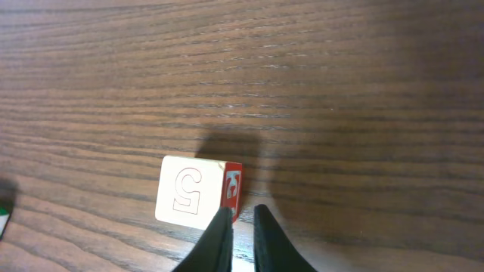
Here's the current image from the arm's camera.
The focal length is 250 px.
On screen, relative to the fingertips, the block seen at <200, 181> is higher.
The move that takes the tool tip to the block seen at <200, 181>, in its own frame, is 1.6 cm to the left, 1.0 cm up and 1.5 cm forward.
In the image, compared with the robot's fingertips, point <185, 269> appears lower.
